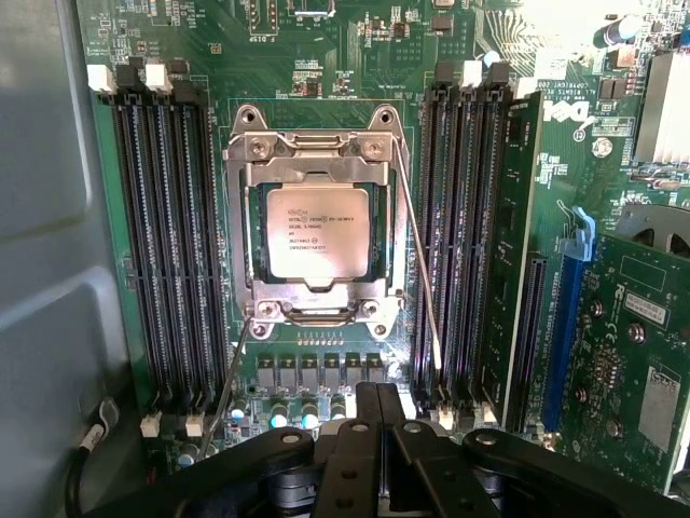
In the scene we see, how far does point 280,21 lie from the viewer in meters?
0.16

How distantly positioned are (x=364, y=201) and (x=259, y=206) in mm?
44

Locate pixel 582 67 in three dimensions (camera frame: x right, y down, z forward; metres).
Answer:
(0.097, -0.080, 0.172)

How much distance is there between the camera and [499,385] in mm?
184

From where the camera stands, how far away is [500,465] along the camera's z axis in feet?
0.30

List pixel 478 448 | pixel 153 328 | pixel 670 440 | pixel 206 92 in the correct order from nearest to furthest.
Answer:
1. pixel 478 448
2. pixel 670 440
3. pixel 206 92
4. pixel 153 328

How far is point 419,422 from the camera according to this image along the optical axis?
111 mm

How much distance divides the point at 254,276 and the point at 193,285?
0.092ft

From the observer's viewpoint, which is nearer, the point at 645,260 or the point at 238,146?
the point at 645,260

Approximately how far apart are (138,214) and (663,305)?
0.663 feet

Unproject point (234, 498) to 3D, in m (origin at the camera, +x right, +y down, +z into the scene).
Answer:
(-0.022, 0.047, 0.084)

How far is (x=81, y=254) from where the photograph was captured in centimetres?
16.9

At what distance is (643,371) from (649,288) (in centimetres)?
3.0

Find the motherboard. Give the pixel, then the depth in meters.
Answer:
(323,44), 0.167 meters

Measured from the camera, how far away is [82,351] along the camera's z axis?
17.2 cm

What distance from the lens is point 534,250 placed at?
0.19m

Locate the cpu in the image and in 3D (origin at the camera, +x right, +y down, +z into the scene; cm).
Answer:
(321,234), at (-1.0, -1.2, 18.0)

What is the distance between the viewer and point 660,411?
14.3cm

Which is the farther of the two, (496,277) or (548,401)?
(548,401)
